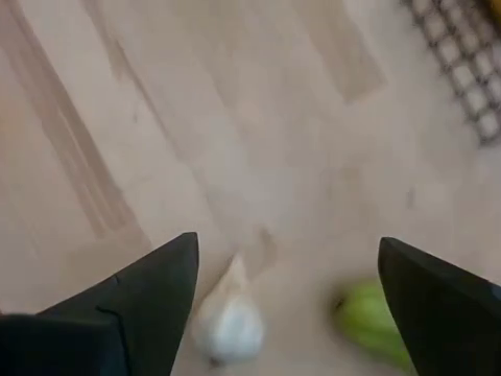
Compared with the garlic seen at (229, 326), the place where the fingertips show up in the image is higher.
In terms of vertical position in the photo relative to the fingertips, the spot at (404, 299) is further down.
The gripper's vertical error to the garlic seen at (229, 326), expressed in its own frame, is 94 millimeters down.
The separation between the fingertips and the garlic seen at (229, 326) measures 119 millimeters.
